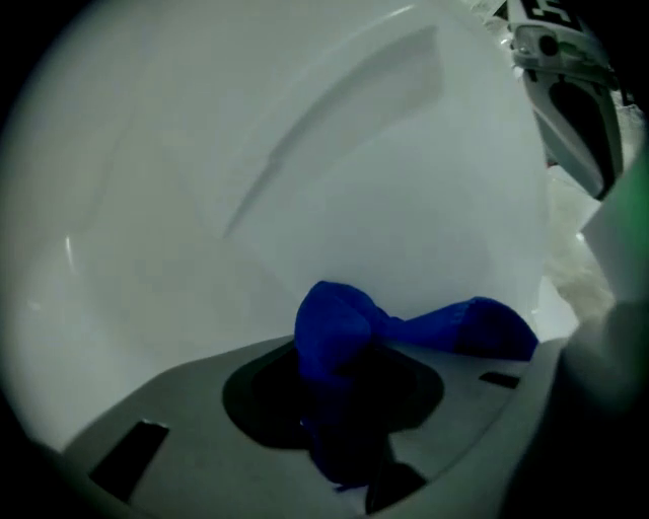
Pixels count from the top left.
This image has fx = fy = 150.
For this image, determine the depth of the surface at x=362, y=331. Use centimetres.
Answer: 8
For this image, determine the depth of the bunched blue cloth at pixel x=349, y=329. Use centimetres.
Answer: 7
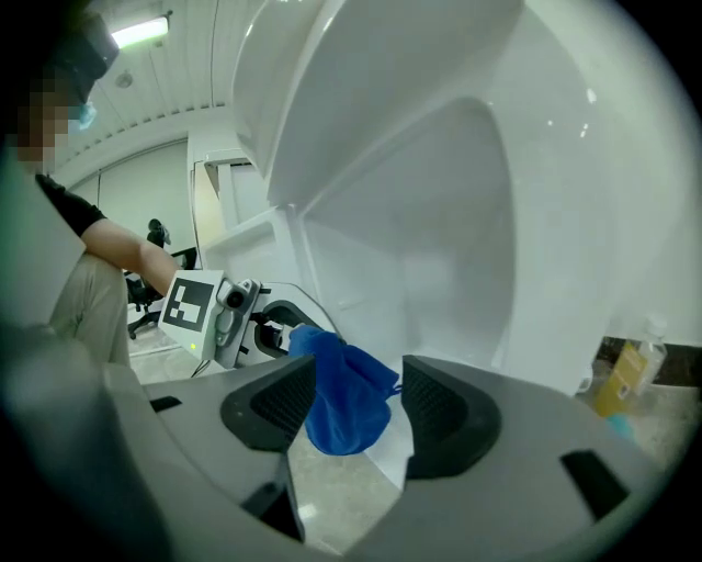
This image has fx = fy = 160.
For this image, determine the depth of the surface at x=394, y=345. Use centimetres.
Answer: 31
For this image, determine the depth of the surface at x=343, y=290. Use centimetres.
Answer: 27
